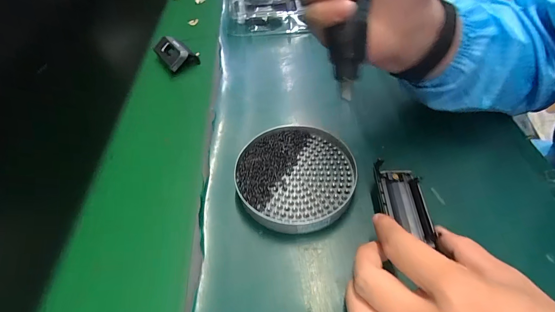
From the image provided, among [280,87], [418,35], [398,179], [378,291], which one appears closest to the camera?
[378,291]

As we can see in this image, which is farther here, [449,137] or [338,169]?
[449,137]

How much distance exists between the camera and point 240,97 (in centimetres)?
39.7

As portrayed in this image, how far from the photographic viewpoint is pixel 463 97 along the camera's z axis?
0.283 metres

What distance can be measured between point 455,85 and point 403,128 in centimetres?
7.4

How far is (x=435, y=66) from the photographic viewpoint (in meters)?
0.266

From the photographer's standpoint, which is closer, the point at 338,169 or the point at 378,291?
the point at 378,291

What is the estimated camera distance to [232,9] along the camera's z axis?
0.477 m

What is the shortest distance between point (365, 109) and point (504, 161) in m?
0.158

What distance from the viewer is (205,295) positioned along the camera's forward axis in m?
0.234

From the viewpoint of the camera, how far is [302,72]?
0.413 meters

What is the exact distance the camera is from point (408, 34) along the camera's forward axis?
0.766 ft

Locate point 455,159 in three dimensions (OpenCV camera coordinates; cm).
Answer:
(19.8, 0.3, 33.0)

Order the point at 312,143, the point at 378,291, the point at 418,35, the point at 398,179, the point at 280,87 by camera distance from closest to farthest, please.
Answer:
the point at 378,291 < the point at 418,35 < the point at 398,179 < the point at 312,143 < the point at 280,87

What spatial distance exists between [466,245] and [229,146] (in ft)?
0.781

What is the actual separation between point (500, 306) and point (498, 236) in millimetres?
181

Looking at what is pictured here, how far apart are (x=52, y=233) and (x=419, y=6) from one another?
0.726 metres

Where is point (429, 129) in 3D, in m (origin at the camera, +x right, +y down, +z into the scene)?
(0.171, -0.030, 0.333)

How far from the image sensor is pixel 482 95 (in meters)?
0.279

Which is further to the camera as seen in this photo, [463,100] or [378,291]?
[463,100]

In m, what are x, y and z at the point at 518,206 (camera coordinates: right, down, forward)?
(0.248, 0.052, 0.303)

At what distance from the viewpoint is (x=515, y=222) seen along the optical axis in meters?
0.300

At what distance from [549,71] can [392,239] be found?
10.48 inches
